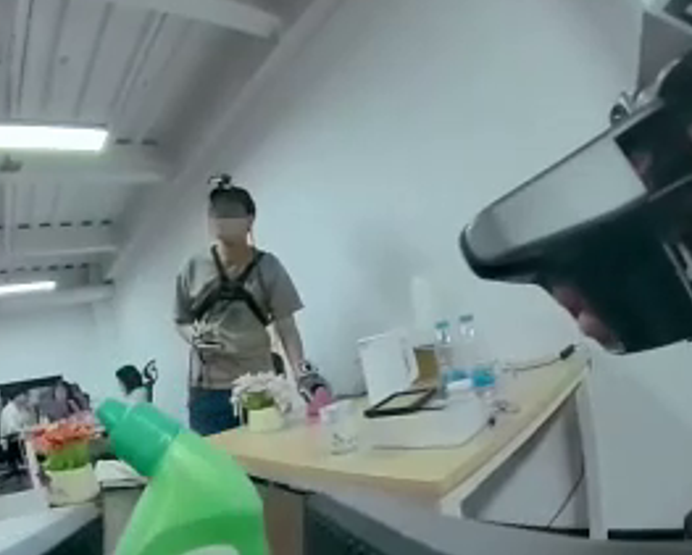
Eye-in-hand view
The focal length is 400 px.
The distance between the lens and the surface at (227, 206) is 5.1 feet.
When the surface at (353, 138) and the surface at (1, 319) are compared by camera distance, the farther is the surface at (1, 319).
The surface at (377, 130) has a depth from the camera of 6.3 feet.
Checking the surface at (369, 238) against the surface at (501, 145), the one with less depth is the surface at (501, 145).
